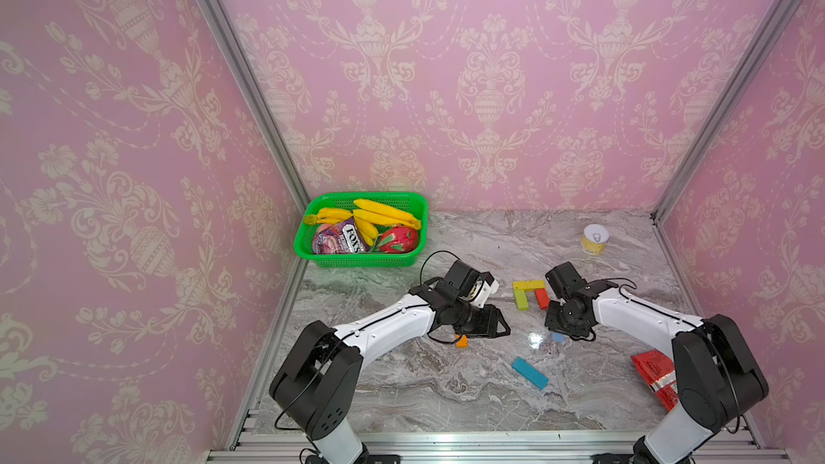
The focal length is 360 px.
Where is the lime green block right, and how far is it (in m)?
(520, 288), 1.033 m
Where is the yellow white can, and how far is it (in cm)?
(594, 236), 109.9 cm
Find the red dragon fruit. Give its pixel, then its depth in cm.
(396, 239), 105.3 cm
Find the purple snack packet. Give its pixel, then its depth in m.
(345, 238), 1.074 m
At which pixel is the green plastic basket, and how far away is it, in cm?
(305, 240), 107.5 cm
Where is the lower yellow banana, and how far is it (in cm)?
(368, 234), 111.3 cm
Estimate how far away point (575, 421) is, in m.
0.823
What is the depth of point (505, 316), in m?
0.993
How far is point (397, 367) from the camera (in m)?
0.904
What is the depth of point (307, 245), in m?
1.076
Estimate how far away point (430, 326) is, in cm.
63.0
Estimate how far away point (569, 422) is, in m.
0.822
